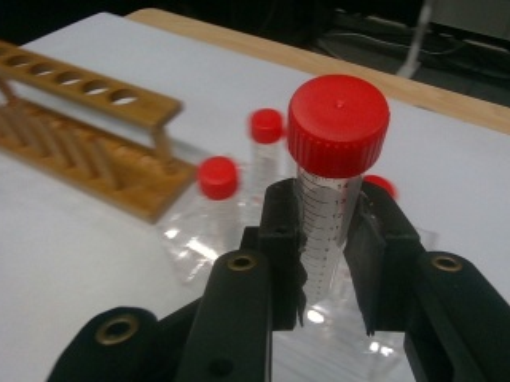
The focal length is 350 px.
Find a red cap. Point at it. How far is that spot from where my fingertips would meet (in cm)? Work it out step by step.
Where the fingertips would meet: pixel (316, 210), depth ~ 11.2 cm
Red cap: pixel (338, 113), depth ~ 6.1 cm
Forward = object depth - fingertip depth = 6.1 - 11.2 = -5.1 cm
Right of the fingertips ~ 0.0 cm
Down from the fingertips ~ -2.0 cm
Distance = sqrt(forward**2 + right**2 + down**2) = sqrt((-5.1)**2 + 0.0**2 + (-2.0)**2) = 5.5 cm
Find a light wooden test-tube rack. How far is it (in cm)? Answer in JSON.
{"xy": [134, 174], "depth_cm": 31.5}
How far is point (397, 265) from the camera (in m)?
0.075
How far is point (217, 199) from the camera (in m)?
0.166
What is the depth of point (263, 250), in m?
0.076
